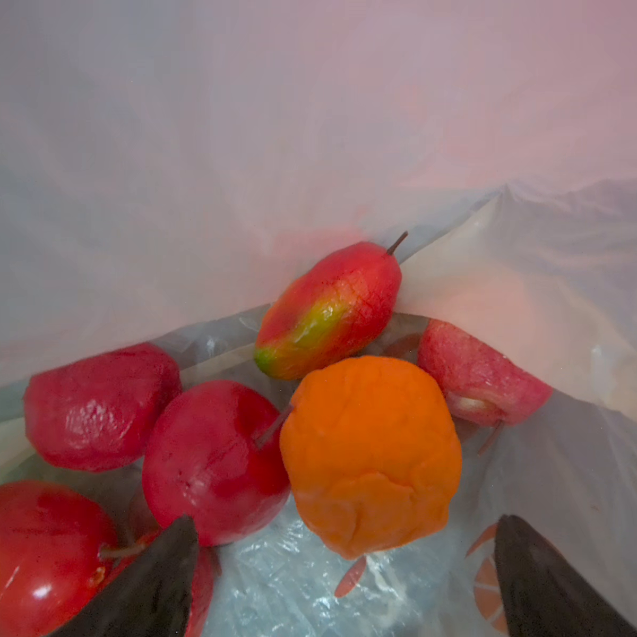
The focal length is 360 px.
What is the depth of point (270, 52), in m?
0.237
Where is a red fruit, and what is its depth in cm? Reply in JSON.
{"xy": [96, 403], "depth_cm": 15.6}
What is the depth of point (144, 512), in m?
0.175
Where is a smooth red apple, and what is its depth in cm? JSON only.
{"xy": [492, 394], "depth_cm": 16.6}
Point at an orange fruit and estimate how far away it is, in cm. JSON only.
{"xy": [344, 428], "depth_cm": 12.5}
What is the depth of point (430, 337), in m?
0.184
